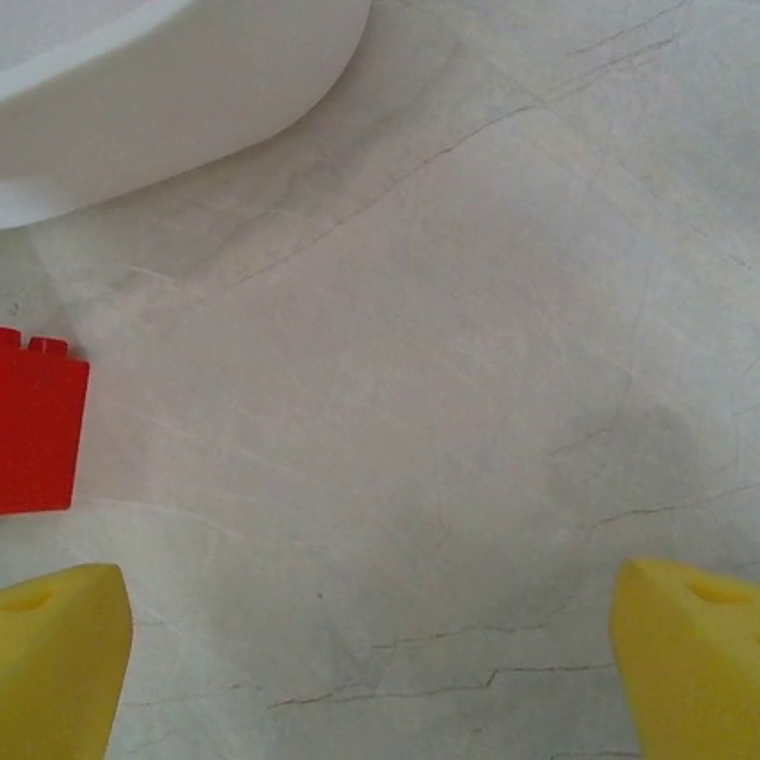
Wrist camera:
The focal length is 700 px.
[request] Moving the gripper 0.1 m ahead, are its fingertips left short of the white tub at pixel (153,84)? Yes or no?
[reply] no
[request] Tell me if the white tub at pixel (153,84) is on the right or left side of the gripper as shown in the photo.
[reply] left
